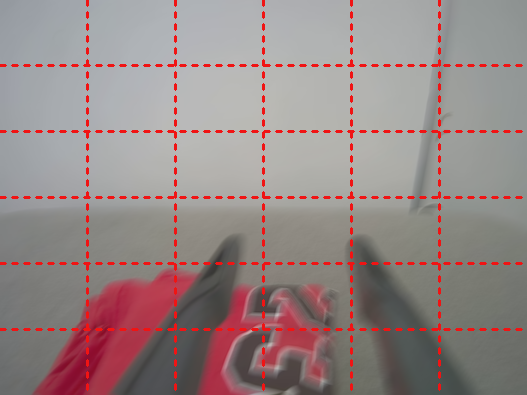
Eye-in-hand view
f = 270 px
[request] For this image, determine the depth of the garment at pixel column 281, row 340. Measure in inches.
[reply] ~6.8 inches.
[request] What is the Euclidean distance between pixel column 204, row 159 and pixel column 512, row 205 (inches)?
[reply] ~28.2 inches.
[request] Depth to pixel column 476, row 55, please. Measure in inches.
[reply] ~17.6 inches.
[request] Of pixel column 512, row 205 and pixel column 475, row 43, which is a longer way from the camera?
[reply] Pixel column 512, row 205.
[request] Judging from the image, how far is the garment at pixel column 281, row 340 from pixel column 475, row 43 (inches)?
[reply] ~23.2 inches.
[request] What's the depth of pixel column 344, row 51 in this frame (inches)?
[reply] ~19.6 inches.
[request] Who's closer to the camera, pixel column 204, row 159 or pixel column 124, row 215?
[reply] Pixel column 124, row 215.
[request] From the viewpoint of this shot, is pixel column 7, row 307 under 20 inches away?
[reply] Yep.
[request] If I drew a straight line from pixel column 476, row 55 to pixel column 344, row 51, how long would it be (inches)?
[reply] ~9.6 inches.
